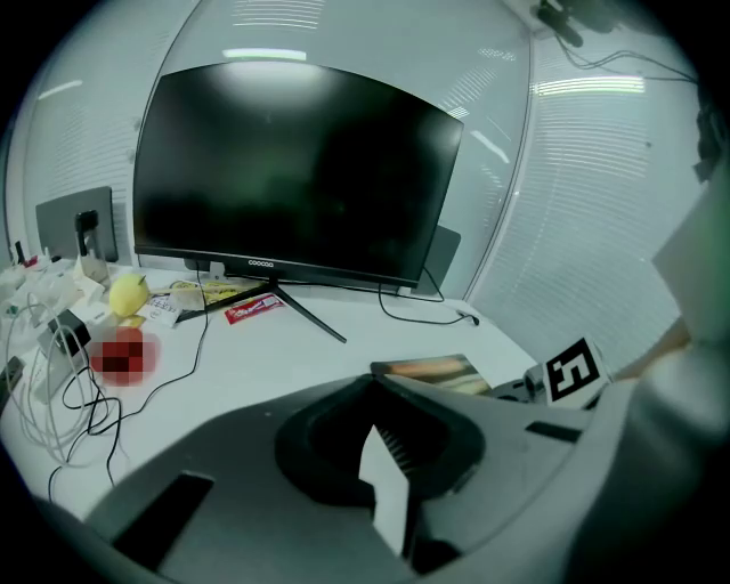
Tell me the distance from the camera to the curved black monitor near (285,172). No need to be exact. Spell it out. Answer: Twenty-two centimetres
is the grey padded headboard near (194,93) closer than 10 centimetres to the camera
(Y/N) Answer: Grey padded headboard not visible
